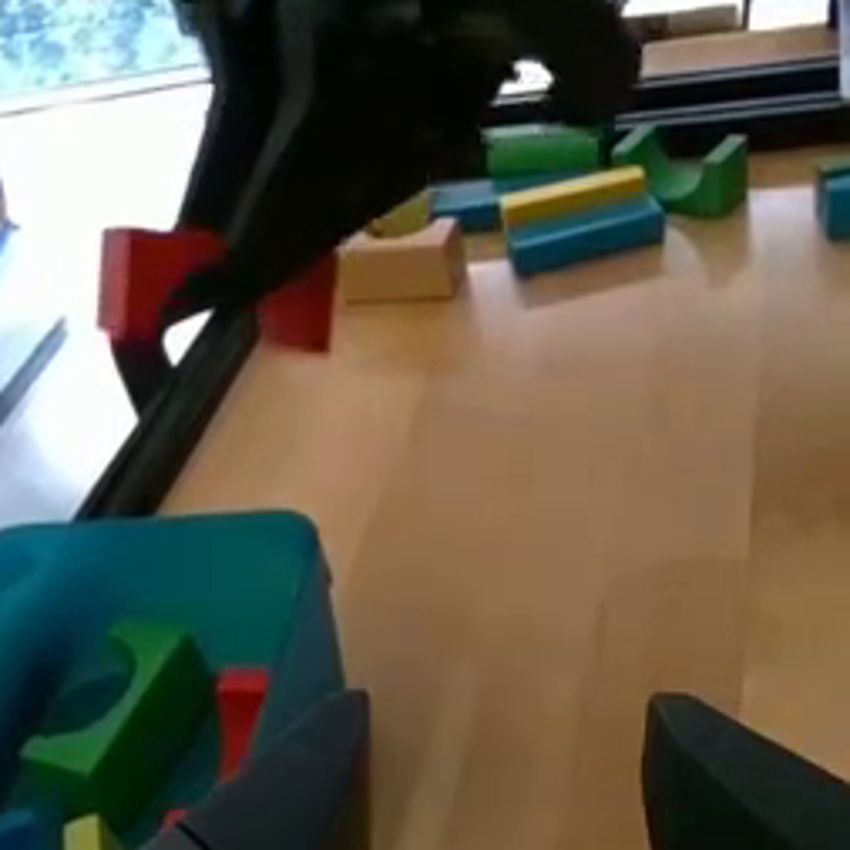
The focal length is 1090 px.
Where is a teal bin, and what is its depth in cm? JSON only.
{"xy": [220, 576], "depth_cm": 35.2}
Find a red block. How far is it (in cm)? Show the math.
Location: (152, 257)
Endpoints: (156, 336), (161, 232)
Apparent span = sqrt((161 - 156)**2 + (336 - 232)**2) = 104 px
Actual span ~ 2.6 cm
Depth = focal length * actual span / apparent span = 1090 * 2.6 / 104 = 27.2 cm
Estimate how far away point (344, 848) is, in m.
0.085
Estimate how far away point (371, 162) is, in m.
0.275
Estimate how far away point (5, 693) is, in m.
0.364
